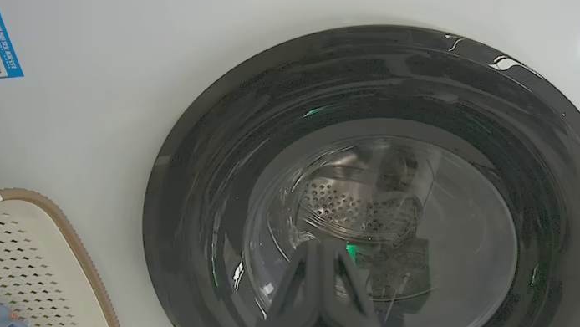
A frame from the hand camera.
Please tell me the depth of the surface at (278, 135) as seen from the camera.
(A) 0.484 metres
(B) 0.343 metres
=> B
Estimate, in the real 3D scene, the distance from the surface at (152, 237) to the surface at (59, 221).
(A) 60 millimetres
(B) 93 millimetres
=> B
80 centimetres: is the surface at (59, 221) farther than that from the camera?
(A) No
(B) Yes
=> A
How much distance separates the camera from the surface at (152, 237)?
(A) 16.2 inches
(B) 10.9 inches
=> A
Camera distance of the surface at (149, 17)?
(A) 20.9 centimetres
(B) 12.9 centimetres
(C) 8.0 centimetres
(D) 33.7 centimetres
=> D
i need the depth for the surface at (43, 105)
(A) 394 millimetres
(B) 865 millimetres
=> A
